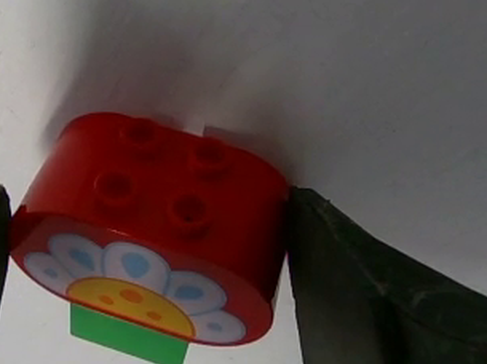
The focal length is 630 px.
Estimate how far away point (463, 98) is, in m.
0.120
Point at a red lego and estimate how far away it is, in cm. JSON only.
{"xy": [149, 224], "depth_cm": 12.8}
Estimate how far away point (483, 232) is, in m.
0.144
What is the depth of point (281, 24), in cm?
12.0
